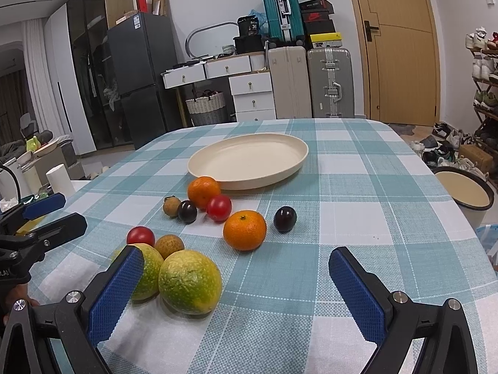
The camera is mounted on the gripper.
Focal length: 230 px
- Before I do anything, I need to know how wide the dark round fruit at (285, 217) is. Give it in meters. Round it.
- 0.03 m
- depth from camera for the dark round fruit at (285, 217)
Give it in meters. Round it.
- 0.23 m
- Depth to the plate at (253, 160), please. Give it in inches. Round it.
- 16 in
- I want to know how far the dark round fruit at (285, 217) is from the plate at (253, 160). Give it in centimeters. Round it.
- 19 cm
